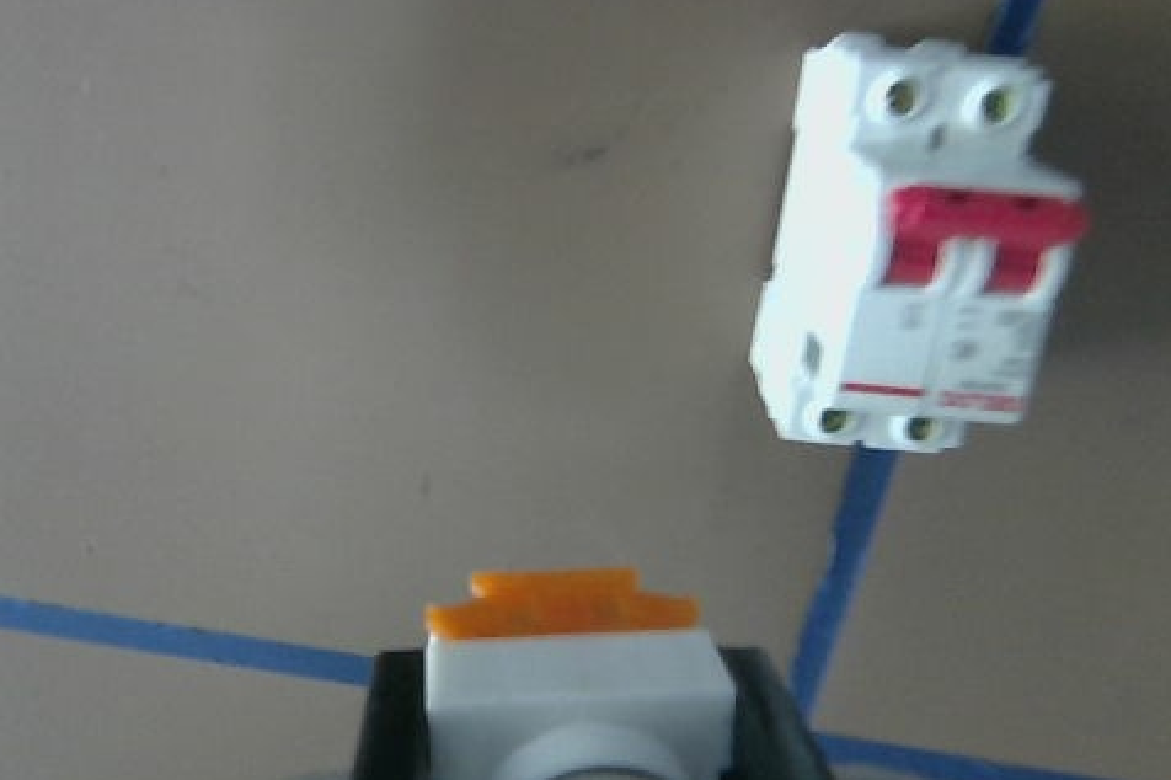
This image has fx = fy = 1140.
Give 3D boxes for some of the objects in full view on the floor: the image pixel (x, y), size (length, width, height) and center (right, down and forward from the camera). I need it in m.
1. white circuit breaker: [923, 252], [0.080, 0.045, 0.050], [0.066, -0.030, 0.239] m

